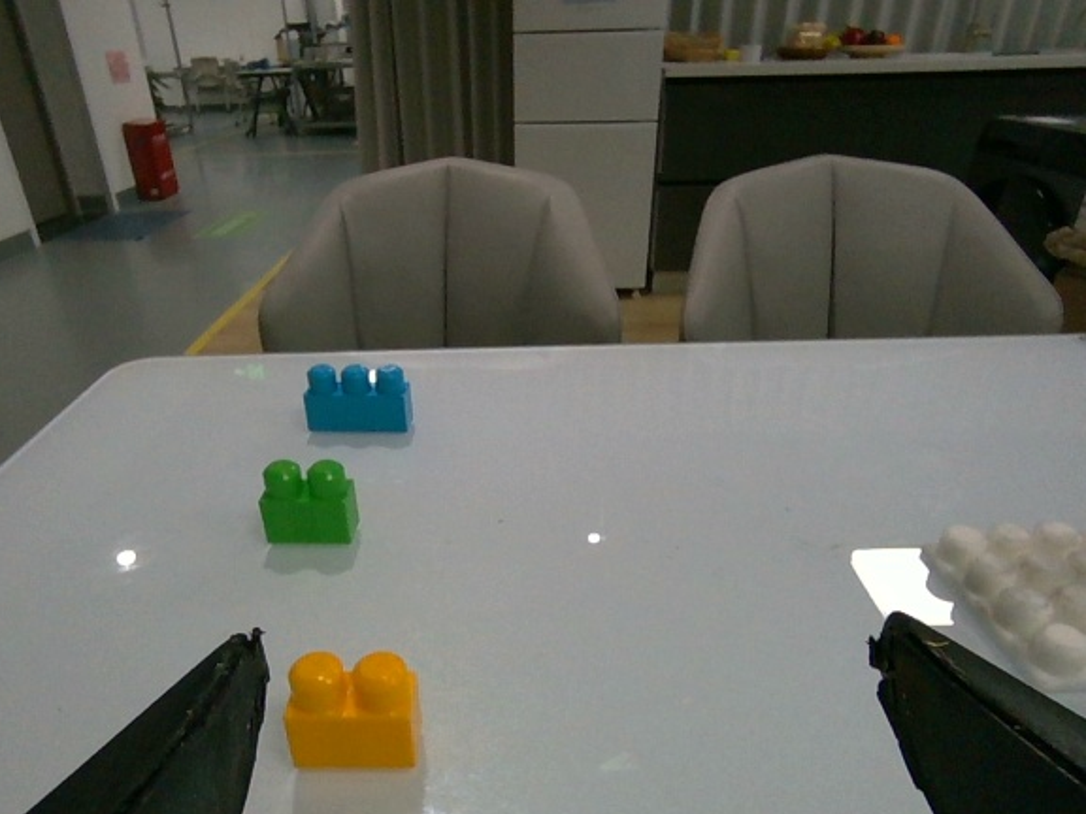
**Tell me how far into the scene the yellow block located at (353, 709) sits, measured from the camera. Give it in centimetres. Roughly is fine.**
It's about 36 centimetres away.

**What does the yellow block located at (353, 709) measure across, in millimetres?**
The yellow block located at (353, 709): about 65 millimetres.

